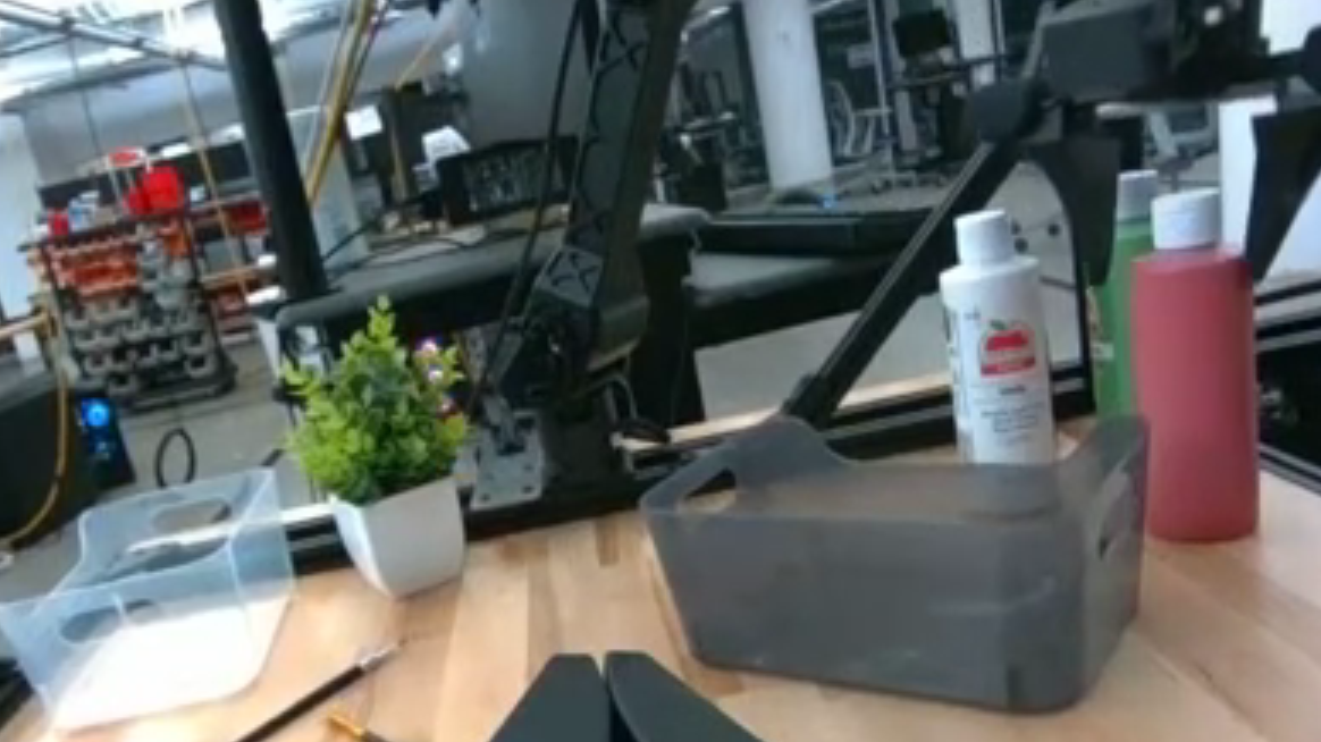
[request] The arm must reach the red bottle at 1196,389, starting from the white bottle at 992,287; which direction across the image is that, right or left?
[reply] right
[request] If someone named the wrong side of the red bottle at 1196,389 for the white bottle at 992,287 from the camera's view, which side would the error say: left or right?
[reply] right
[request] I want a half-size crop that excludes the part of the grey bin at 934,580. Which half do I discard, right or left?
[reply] right
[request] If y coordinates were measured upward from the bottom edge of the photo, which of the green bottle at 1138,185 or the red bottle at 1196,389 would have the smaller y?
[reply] the red bottle
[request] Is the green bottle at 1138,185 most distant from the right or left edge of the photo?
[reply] left
